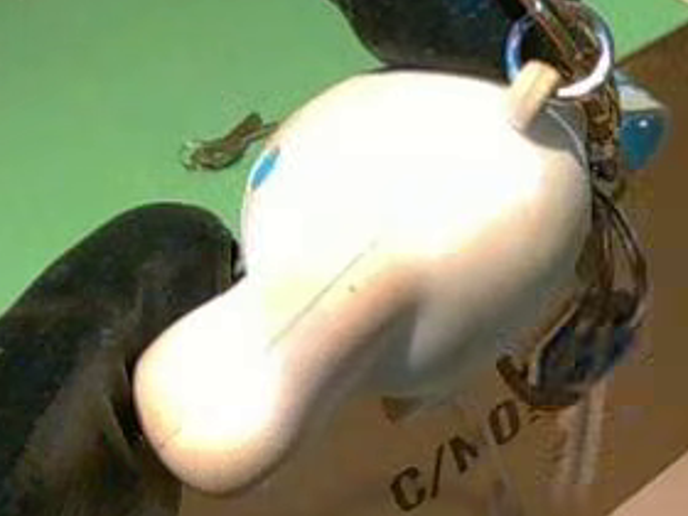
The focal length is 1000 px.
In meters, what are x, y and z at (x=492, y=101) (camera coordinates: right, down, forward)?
(0.013, -0.014, 0.088)

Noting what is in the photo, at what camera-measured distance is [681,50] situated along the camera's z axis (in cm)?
54.0

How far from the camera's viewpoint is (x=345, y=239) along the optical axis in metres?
0.084

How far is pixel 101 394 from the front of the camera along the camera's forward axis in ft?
0.252

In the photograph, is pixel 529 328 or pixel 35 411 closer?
pixel 35 411

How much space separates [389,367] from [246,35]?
597mm

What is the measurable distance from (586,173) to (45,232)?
525mm

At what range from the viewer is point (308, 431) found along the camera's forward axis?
78mm

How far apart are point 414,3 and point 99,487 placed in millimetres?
48

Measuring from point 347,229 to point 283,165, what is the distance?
1.1 centimetres

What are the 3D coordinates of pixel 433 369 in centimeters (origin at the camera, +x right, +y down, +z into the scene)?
(0.8, 1.0, 8.8)

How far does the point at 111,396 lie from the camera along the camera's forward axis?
0.256 feet

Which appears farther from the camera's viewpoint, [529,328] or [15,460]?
[529,328]

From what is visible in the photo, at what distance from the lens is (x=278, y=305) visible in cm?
7.9

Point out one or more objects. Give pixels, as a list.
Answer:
- keys (586,276)
- ring (554,52)

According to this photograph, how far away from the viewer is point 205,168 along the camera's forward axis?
574 millimetres

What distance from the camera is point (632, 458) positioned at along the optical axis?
81.1 centimetres
